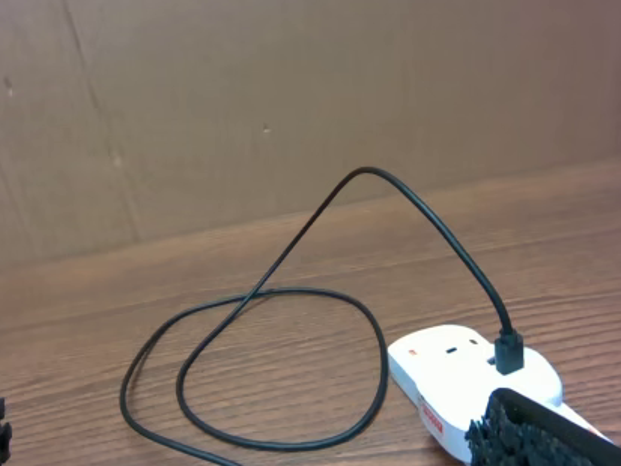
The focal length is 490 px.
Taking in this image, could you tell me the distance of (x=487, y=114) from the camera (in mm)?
614

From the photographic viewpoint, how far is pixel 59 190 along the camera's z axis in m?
0.593

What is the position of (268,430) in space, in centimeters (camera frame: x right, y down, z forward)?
(-2.9, 13.2, 32.4)

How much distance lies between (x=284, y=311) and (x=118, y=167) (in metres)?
0.305

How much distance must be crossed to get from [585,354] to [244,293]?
280 mm

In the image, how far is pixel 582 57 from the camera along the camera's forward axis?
1.965ft

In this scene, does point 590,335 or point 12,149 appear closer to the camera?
point 590,335

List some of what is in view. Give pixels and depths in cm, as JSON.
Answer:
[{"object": "brown cardboard wall", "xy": [224, 84], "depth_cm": 56.5}]

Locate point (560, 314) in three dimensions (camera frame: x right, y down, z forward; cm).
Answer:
(18.7, 6.2, 39.4)

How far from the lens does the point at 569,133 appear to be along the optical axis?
2.080 feet

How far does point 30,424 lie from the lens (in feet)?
1.155

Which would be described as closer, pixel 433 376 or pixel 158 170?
pixel 433 376

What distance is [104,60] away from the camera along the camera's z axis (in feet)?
1.769

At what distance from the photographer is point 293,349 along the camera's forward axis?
0.394 m

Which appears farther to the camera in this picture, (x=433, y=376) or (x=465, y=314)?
(x=465, y=314)

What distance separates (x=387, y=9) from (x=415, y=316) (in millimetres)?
345

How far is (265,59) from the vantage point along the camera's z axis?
559 mm

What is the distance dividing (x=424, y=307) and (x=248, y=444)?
18.9 cm
